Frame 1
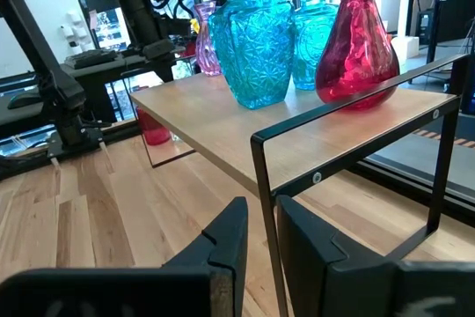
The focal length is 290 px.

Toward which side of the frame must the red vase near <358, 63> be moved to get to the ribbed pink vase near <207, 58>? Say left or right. left
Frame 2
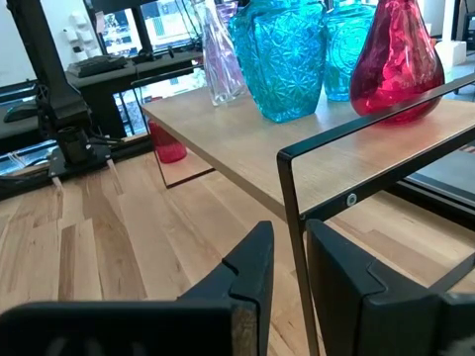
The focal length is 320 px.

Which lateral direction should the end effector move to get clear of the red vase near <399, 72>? left
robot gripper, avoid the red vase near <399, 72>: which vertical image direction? down
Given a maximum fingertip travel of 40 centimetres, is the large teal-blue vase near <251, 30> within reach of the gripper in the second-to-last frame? yep
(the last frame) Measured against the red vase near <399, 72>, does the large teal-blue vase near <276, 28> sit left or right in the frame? left
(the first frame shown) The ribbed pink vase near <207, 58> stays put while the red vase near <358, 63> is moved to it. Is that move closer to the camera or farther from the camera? farther
